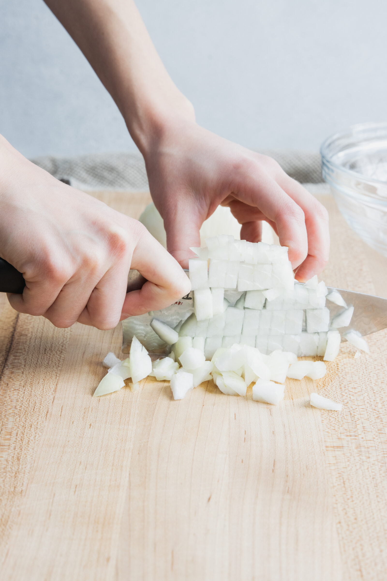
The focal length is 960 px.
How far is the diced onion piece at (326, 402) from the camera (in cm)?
61.5
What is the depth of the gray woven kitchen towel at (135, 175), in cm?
91.6
